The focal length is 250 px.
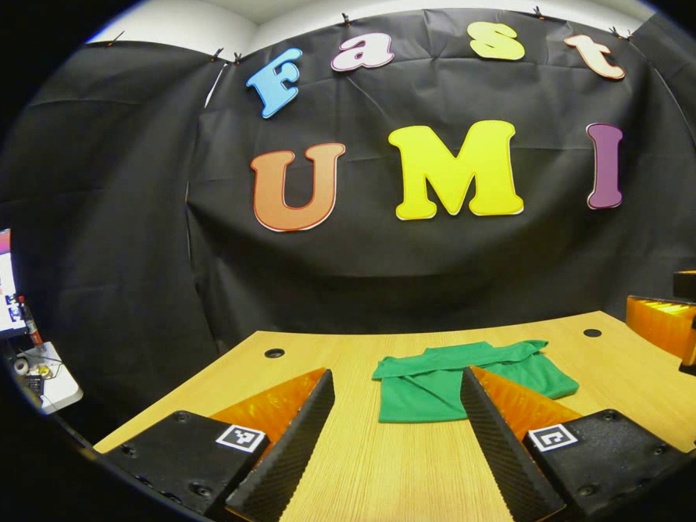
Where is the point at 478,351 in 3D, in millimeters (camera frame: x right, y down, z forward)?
(256, 212, 427)

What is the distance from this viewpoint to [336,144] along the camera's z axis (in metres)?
0.603

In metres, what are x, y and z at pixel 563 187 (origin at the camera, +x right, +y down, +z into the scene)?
(0.519, -0.216, 0.423)

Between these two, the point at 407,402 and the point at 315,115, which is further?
the point at 315,115

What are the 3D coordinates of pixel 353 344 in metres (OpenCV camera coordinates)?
(0.007, 0.226, 0.572)

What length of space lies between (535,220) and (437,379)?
0.469 metres

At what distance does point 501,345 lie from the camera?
0.445 meters

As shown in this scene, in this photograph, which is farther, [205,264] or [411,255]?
[205,264]

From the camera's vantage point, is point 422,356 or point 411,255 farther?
point 411,255

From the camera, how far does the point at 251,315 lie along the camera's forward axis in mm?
729

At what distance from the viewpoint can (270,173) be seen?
2.136ft

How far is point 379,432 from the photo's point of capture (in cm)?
27.2

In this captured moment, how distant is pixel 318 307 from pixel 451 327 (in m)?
0.358

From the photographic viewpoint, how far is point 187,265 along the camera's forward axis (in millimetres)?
679

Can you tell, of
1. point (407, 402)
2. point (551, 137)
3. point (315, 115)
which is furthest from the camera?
point (315, 115)

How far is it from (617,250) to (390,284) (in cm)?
67.8

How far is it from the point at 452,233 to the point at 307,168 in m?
0.422

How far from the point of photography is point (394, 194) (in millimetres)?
569

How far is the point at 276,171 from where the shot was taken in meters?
0.648

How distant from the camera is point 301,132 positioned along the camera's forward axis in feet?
2.072

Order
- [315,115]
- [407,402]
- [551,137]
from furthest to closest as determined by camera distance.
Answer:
[315,115]
[551,137]
[407,402]

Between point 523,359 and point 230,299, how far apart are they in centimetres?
80.1

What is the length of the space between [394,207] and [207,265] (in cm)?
60.1
